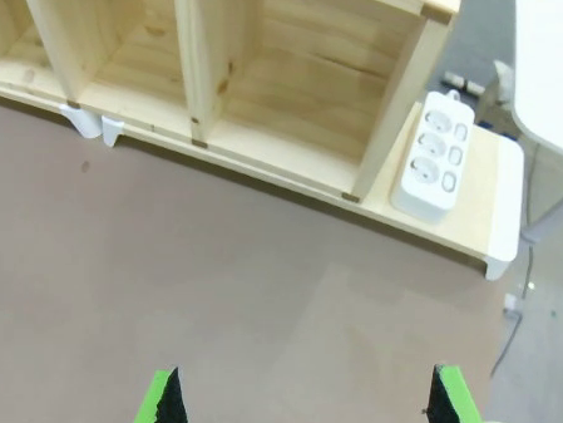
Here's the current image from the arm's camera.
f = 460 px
### i wonder if the power strip is wider than 4 centimetres
Yep

### Compute the depth of the power strip in camera coordinates. Use cm.
52.3 centimetres

